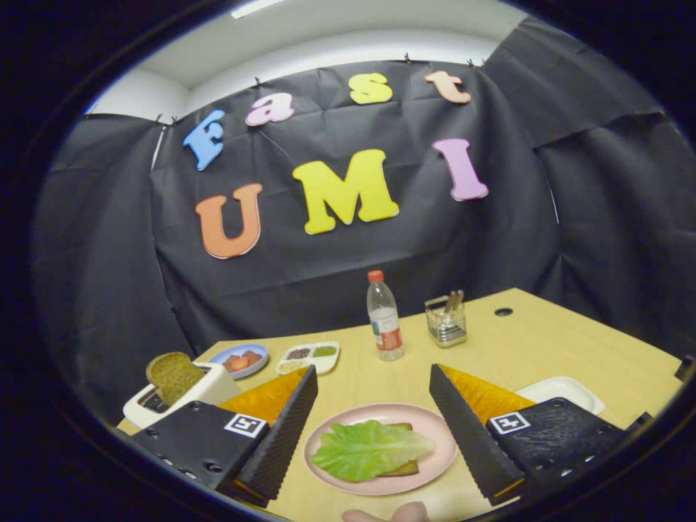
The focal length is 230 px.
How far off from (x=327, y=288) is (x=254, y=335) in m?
0.41

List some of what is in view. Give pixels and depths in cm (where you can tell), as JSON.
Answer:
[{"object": "wooden table", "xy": [533, 348], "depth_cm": 33.2}, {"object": "clear bottle", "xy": [384, 317]}, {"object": "blue dish", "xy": [240, 358], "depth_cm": 58.8}, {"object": "brown bread slice", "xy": [174, 375]}, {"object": "metal holder", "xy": [446, 320], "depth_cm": 48.4}, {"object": "pink plate", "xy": [434, 435], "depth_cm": 20.8}]

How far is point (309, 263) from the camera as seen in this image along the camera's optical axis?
887 mm

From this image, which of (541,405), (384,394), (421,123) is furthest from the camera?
(421,123)

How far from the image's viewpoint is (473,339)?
471mm

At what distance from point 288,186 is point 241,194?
0.22 m

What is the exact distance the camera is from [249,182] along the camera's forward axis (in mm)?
878

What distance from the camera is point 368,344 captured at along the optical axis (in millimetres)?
612

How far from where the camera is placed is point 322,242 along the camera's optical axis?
882 mm

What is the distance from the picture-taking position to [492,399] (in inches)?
2.97

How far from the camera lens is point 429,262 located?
2.818 ft

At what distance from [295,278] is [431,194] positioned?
639mm

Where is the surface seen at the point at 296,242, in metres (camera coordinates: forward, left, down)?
(0.887, 0.202, -0.081)

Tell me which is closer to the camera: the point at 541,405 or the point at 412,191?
the point at 541,405

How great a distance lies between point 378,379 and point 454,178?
84.0 cm

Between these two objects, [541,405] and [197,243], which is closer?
[541,405]

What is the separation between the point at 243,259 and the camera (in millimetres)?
892

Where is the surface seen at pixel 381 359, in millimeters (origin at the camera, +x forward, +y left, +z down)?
(503, -73, 269)
